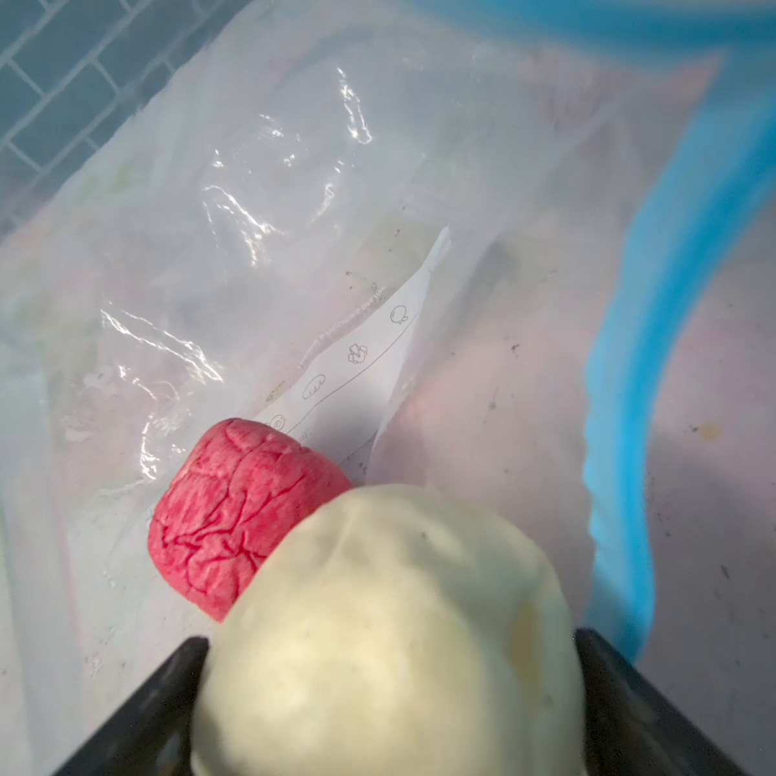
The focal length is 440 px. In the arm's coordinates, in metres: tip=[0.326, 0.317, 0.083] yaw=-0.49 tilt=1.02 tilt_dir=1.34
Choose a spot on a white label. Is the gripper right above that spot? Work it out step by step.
White label: at (355, 361)
Where the gripper would land: (378, 656)
Offset right in the image: about -0.038 m
Offset up in the image: about 0.120 m
Image right, in the arm's axes = (cos(yaw), sin(yaw)) = (cos(-0.49), sin(-0.49)) = (0.882, -0.471)
Image up, in the arm's axes = (-sin(yaw), cos(yaw)) = (0.471, 0.882)
Move = offset right * image right + offset up * image up = -0.038 * (0.882, -0.471) + 0.120 * (0.471, 0.882) = (0.023, 0.124) m
Target = tip + move = (0.326, 0.317) + (0.023, 0.124) = (0.349, 0.441) m
Distance to move = sqrt(0.023^2 + 0.124^2) = 0.126 m
Lined up (within 0.02 m)? 0.126 >= 0.02, so no
